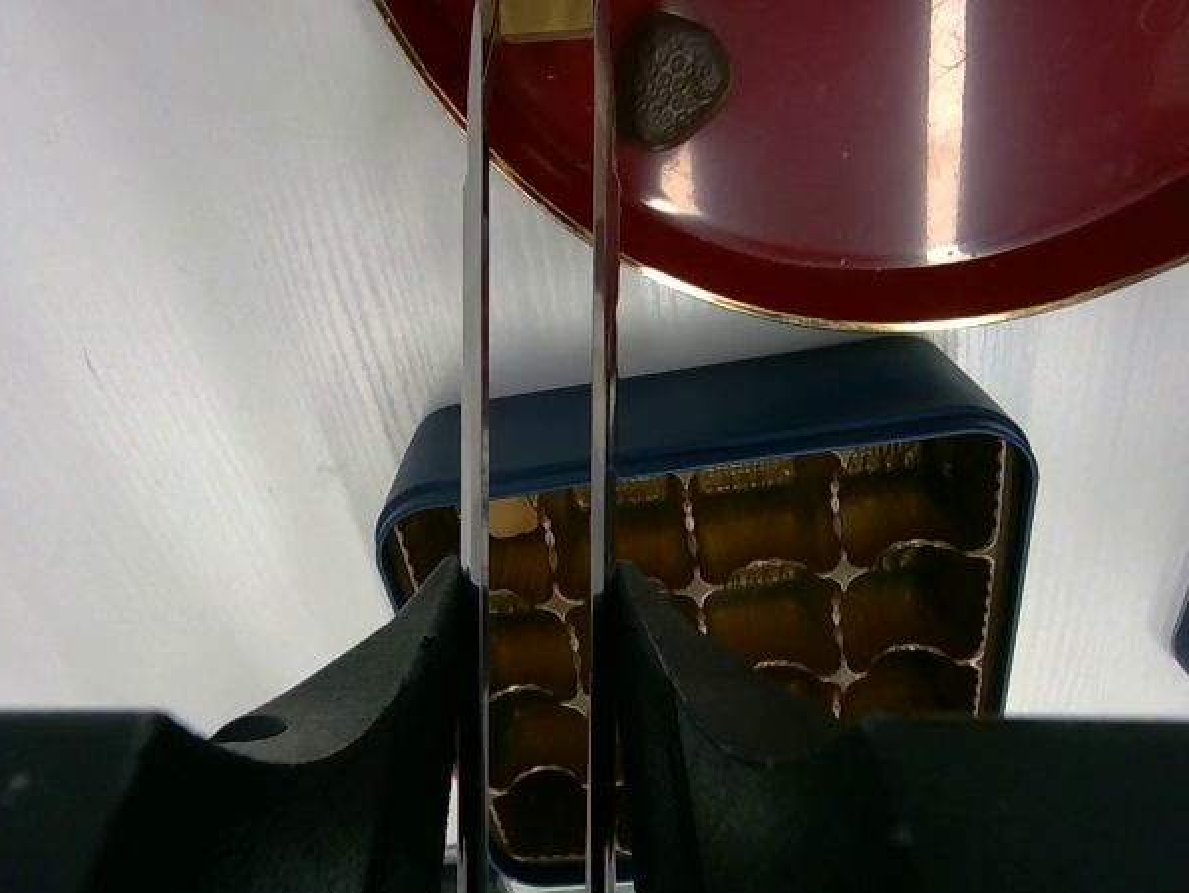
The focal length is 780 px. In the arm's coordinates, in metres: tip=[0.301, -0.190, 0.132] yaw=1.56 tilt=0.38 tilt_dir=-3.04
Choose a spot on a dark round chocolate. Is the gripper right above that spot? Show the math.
Dark round chocolate: at (675, 82)
Going straight down, the gripper lands at: (556, 361)
Gap right in the picture ≈ 0.030 m
Gap up in the picture ≈ 0.082 m
Picture right, in the arm's axes = (cos(yaw), sin(yaw)) = (cos(1.56), sin(1.56)) = (0.011, 1.000)
Picture up, in the arm's axes = (-sin(yaw), cos(yaw)) = (-1.000, 0.011)
Move = gap right × picture right + gap up × picture up = 0.030 × (0.011, 1.000) + 0.082 × (-1.000, 0.011) = (-0.082, 0.031) m
Goal = tip + move = (0.301, -0.190) + (-0.082, 0.031) = (0.219, -0.159) m
Distance to move = √((-0.082)² + 0.031²) = 0.088 m
Lined up (within 0.02 m)? 0.088 ≥ 0.02, so no
